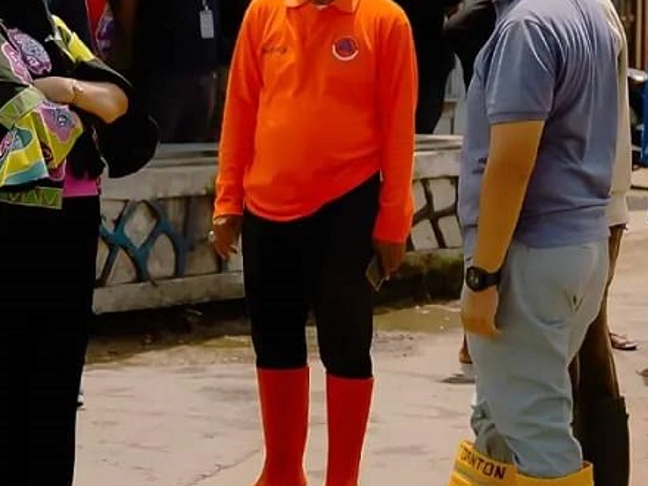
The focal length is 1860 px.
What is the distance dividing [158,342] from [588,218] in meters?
4.46

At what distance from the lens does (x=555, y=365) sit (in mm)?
4648

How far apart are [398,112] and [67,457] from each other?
144 centimetres

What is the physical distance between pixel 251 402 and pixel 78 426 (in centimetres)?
86

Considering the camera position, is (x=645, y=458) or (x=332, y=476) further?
(x=645, y=458)

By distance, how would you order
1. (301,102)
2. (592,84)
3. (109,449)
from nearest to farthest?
(592,84) → (301,102) → (109,449)

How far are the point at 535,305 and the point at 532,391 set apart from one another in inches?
8.5

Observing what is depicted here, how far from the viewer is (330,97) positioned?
5.61 meters

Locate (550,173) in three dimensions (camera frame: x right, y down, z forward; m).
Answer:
(0.56, -0.17, 4.64)

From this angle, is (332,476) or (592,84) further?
(332,476)

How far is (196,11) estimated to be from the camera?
10.2m

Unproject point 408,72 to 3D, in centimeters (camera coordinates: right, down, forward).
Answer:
(26, -52, 570)

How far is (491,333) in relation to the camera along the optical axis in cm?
460

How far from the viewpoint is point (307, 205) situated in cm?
564

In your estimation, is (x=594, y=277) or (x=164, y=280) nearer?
(x=594, y=277)

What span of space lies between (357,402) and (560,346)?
1.23m

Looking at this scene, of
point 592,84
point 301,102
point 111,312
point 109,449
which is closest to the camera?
point 592,84

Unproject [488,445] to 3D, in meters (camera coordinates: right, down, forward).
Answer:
(0.43, 0.53, 4.95)

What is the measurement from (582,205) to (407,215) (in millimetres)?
1145

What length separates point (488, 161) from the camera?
180 inches

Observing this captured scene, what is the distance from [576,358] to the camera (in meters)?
5.57

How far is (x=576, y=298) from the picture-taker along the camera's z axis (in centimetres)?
468

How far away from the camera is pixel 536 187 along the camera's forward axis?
15.2 ft
